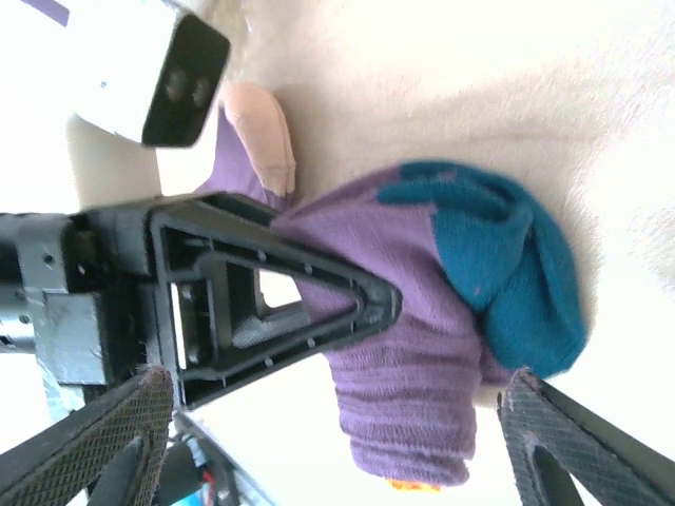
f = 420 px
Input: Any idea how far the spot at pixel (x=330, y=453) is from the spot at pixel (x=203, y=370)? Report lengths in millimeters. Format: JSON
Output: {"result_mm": 166}
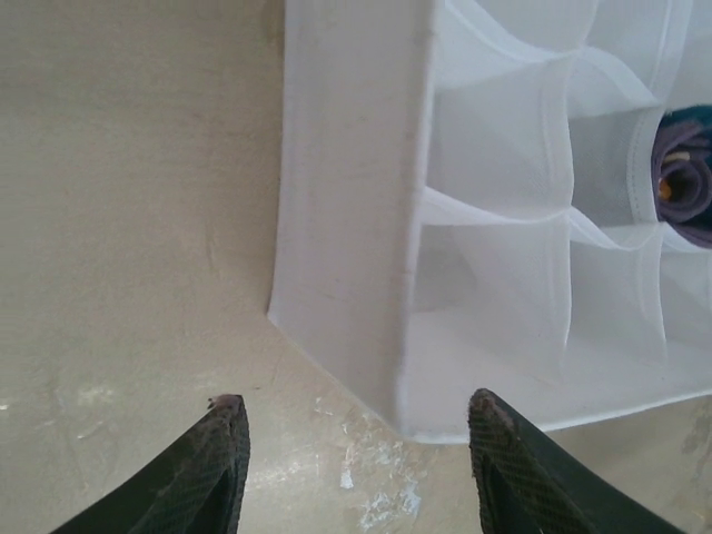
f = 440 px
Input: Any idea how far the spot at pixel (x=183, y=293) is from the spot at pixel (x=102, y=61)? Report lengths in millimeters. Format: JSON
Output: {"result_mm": 90}
